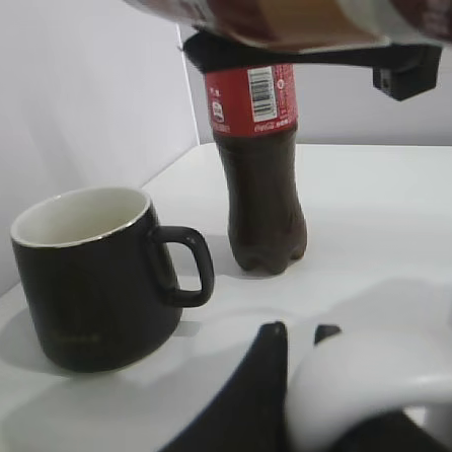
> To approach the cola bottle at (264, 171) from the side away from the black mug at (94, 278), do I come in from the right or left, in the camera view?
right
> Which way must the camera pan, left or right, for the black mug at (94, 278) to leave the frame without ever passing the middle?
right
